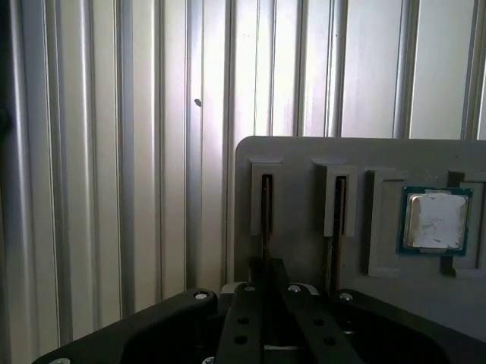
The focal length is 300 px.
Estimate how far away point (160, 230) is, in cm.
17.8
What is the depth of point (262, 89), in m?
0.169
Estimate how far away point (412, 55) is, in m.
0.166
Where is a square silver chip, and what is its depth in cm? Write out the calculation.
Pixel: (436, 215)
Endpoints: (432, 252), (438, 190)
Apparent size = √((438 - 432)² + (252 - 190)²) = 62 px
True size ≈ 3.3 cm
Distance = focal length · true size / apparent size = 300 · 3.3 / 62 = 16.0 cm
